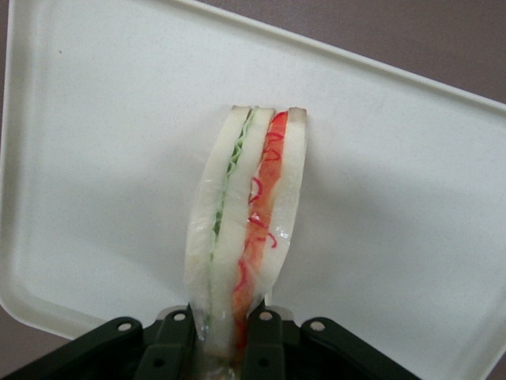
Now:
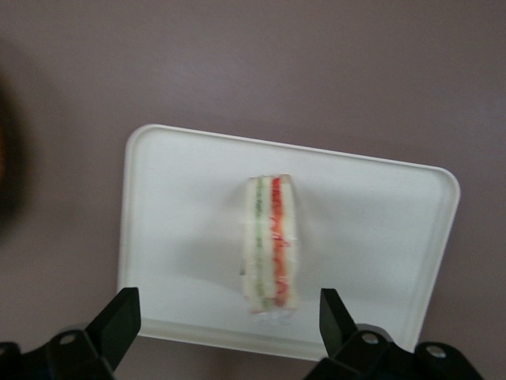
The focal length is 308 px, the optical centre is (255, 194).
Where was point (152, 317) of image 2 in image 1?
[50, 299]
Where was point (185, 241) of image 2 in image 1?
[108, 191]
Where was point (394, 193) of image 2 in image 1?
[483, 170]
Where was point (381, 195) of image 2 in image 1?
[459, 170]
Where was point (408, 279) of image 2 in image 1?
[466, 319]
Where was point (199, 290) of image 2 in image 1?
[125, 273]
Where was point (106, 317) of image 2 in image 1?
on the gripper
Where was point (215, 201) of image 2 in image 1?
[164, 131]
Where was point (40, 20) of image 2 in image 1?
out of view
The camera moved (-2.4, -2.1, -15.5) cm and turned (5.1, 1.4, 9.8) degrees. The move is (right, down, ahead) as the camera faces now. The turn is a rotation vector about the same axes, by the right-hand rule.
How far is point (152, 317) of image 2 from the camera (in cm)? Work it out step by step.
In image 1: (50, 299)
Lens distortion: small
Corrected for the turn = (50, 299) rotated by (-5.1, -1.4, -9.8) degrees = (55, 369)
Shift in x = 55 - 152 = -97 px
Pixels from centre = 55 - 255 = -200 px
Depth = (focal length · move right - pixels from centre · move ahead) / shift = (308 · (-2.4) - (-200) · (-15.5)) / (-97) = (-739.2 - 3100) / (-97) = -3839.2 / (-97) = 39.6 cm
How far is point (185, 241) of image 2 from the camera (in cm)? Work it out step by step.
In image 1: (108, 191)
Lens distortion: small
Corrected for the turn = (108, 191) rotated by (-5.1, -1.4, -9.8) degrees = (102, 245)
Shift in x = 102 - 185 = -83 px
Pixels from centre = 102 - 255 = -153 px
Depth = (focal length · move right - pixels from centre · move ahead) / shift = (308 · (-2.4) - (-153) · (-15.5)) / (-83) = (-739.2 - 2371.5) / (-83) = -3110.7 / (-83) = 37.5 cm
